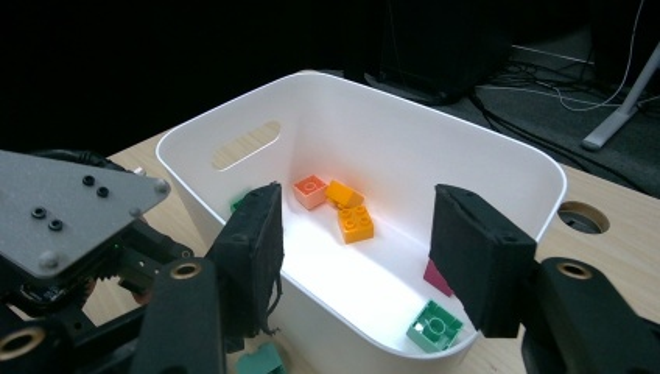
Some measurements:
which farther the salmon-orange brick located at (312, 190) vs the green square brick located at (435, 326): The salmon-orange brick.
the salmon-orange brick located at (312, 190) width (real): 3.8cm.
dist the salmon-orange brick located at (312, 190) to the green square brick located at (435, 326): 18.8cm.
